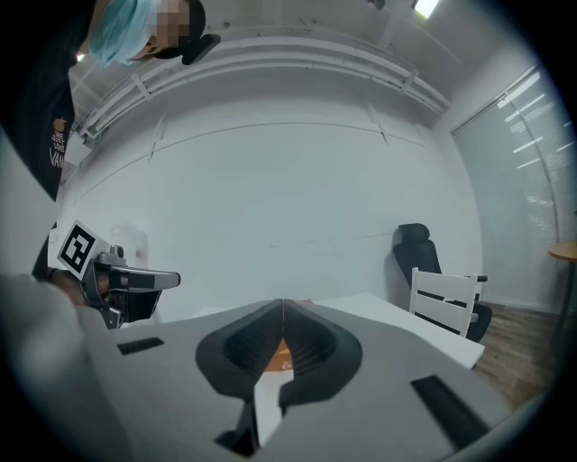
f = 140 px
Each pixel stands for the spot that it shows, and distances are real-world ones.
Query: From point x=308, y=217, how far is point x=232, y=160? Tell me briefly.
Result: Roughly 0.776 m.
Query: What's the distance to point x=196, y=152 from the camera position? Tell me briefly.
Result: Its depth is about 1.003 m.
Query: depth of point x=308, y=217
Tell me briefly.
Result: Maybe 0.946 m.
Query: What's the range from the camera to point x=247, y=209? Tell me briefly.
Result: Looks like 0.940 m.
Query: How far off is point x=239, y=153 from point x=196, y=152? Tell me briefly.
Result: I get 0.430 m.
